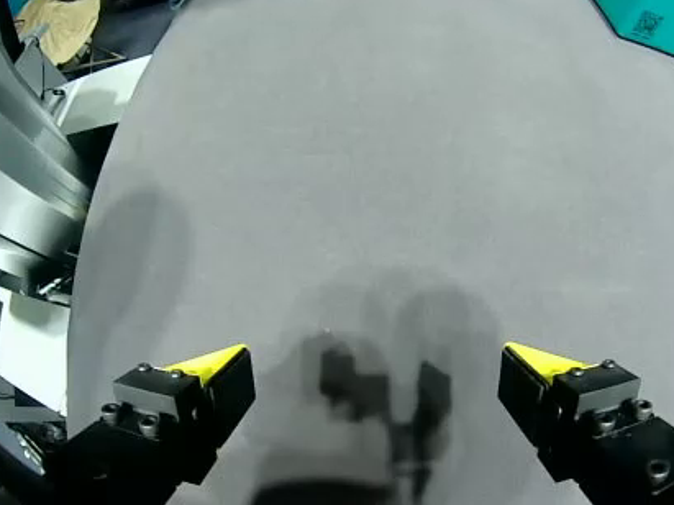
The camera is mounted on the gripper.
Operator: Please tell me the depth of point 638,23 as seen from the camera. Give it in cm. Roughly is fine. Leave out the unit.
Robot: 24
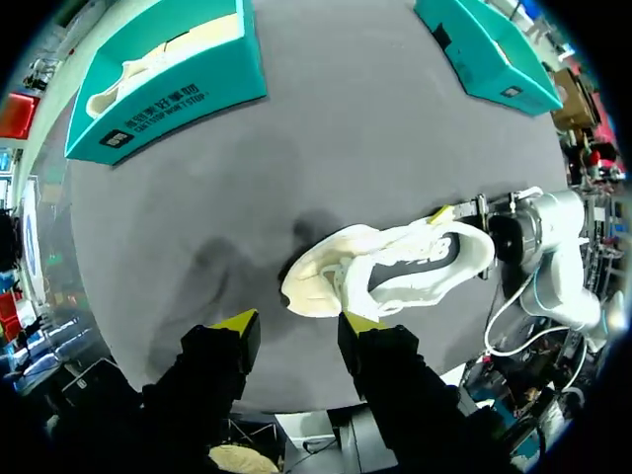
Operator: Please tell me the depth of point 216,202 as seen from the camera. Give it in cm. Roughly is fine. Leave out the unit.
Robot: 29
